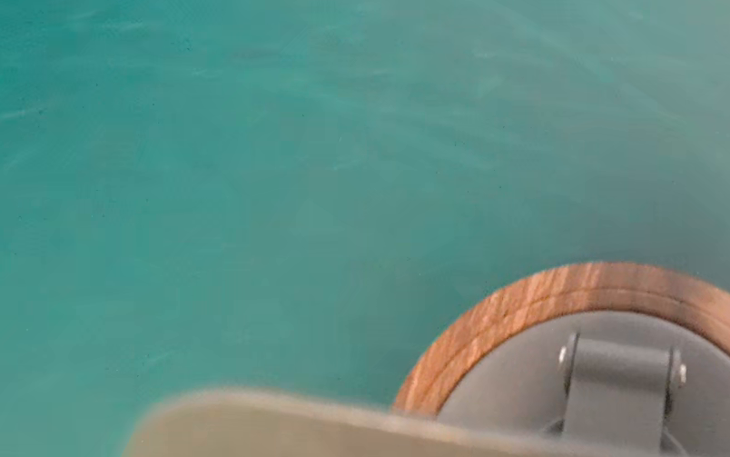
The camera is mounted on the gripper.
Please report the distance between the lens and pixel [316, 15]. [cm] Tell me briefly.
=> In camera coordinates, pixel [316, 15] has a depth of 18.5 centimetres.
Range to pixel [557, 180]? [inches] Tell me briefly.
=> The estimated depth of pixel [557, 180] from the camera is 5.7 inches.
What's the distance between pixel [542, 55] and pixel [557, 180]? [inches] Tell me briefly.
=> The distance of pixel [542, 55] from pixel [557, 180] is about 1.4 inches.
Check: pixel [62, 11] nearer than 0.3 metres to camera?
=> yes
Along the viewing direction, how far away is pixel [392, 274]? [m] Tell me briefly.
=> Pixel [392, 274] sits 0.145 metres from the camera.
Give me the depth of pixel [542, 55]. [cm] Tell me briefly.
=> The camera is separated from pixel [542, 55] by 16.2 centimetres.
